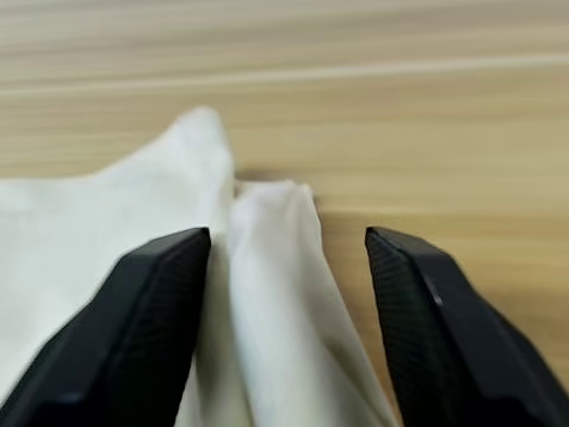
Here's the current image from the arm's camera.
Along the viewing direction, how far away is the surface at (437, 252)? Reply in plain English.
The depth of the surface at (437, 252) is 7.4 cm.
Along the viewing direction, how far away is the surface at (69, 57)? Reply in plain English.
The depth of the surface at (69, 57) is 27.1 cm.
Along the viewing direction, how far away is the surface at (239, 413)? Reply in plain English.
The depth of the surface at (239, 413) is 7.8 cm.
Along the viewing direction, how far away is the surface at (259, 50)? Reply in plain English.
The depth of the surface at (259, 50) is 25.7 cm.
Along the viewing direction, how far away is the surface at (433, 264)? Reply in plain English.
The depth of the surface at (433, 264) is 7.2 cm.
